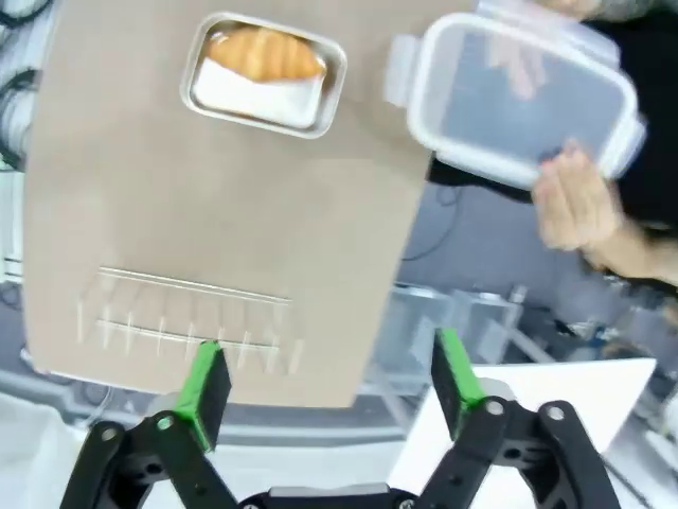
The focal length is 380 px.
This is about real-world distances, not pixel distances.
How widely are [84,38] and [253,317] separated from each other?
1.579ft

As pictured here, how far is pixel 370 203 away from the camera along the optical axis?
570mm

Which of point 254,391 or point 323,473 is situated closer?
point 254,391

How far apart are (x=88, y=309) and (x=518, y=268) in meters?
1.903

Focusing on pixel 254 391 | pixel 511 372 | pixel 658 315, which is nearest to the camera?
pixel 254 391

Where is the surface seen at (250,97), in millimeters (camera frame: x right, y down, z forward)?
(-116, -218, 468)

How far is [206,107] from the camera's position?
45.6 cm

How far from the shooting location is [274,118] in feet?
1.598

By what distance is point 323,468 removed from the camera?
1.730 meters

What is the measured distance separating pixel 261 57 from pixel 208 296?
33.8cm

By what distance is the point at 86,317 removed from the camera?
495 mm

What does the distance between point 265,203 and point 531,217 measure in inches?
65.49

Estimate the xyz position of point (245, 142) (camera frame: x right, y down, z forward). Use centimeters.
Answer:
(-12.5, -16.0, 48.7)

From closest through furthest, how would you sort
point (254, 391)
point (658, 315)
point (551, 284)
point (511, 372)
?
point (254, 391)
point (511, 372)
point (551, 284)
point (658, 315)

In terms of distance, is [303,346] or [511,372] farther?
[511,372]

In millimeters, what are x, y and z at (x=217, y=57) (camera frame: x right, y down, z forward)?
(-151, -256, 419)

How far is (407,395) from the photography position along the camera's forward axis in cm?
183.5

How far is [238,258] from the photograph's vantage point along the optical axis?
0.540 m

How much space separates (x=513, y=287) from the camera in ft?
6.215

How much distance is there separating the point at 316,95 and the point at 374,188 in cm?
16.1

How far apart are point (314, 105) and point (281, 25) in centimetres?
12.2

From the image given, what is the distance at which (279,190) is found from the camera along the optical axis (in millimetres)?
524

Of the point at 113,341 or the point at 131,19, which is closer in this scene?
the point at 131,19
